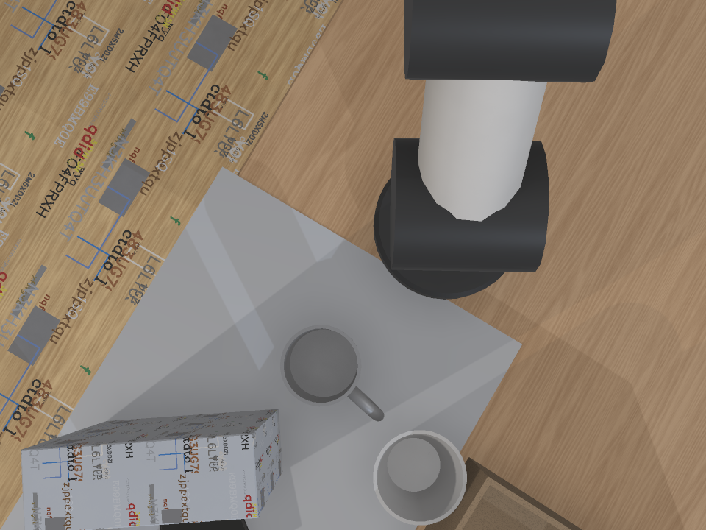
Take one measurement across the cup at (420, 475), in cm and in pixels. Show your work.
True size ≈ 7.6 cm
Endpoints: (386, 510), (452, 444)
Apparent size = sqrt((452 - 386)^2 + (510 - 444)^2) = 93 px
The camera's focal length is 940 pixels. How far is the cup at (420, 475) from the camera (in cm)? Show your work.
Distance = focal length * true size / apparent size = 940 * 7.6 / 93 = 76.8 cm
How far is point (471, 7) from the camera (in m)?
0.503
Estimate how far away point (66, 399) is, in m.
1.652
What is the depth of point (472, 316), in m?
0.860
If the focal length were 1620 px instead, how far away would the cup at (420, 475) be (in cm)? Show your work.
Distance = focal length * true size / apparent size = 1620 * 7.6 / 93 = 132.4 cm
